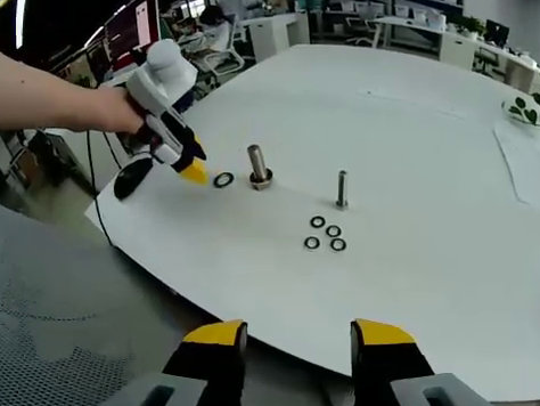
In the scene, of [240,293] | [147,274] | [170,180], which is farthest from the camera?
[170,180]

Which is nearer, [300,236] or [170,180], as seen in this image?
[300,236]

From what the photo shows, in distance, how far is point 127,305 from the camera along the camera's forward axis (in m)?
0.278

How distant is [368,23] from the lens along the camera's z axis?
11.074 ft

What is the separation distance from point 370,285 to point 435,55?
4.772m

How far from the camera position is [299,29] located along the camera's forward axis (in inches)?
125.52

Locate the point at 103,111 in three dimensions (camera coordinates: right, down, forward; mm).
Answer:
(-195, -109, 215)

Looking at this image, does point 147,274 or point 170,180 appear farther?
point 170,180

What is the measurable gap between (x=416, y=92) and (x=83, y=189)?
122.44 inches

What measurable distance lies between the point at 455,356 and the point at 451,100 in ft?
2.056

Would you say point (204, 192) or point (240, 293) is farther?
point (204, 192)

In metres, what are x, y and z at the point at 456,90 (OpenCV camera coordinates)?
(0.568, -0.367, 0.523)

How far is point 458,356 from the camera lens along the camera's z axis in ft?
0.495

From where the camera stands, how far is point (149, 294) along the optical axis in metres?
0.284

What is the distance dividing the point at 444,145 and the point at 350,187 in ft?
0.767

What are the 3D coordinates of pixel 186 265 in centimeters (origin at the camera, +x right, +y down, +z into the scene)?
(-11.3, 8.1, 30.1)

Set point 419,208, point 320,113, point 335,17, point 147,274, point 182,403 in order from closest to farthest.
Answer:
point 182,403 < point 419,208 < point 147,274 < point 320,113 < point 335,17

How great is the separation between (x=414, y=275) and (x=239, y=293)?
0.201 metres

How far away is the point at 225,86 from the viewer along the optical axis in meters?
0.753

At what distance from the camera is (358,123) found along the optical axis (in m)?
0.442

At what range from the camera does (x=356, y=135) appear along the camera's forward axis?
1.370 ft

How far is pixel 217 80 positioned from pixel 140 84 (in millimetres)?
2351

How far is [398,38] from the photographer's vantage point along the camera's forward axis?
337.5cm
